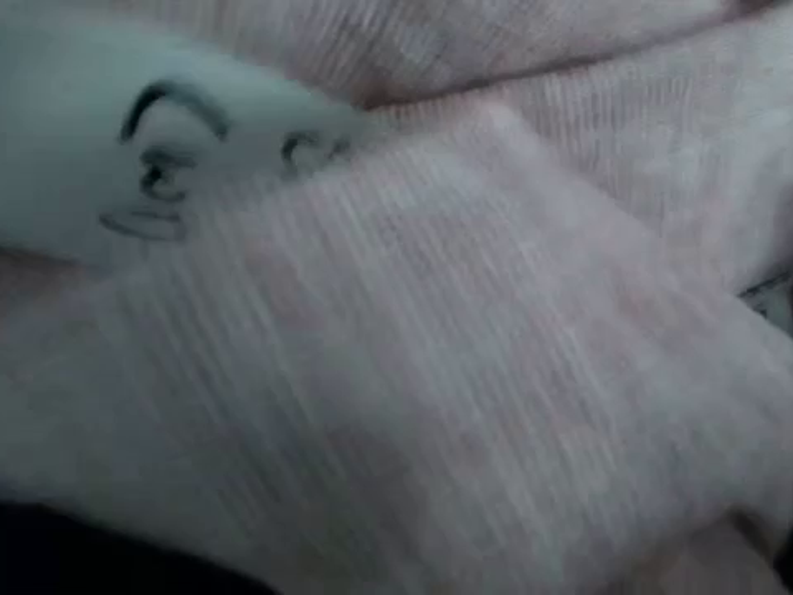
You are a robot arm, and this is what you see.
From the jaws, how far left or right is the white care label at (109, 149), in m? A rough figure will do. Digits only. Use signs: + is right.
-0.05

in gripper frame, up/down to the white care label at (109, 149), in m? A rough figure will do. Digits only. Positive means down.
-0.05

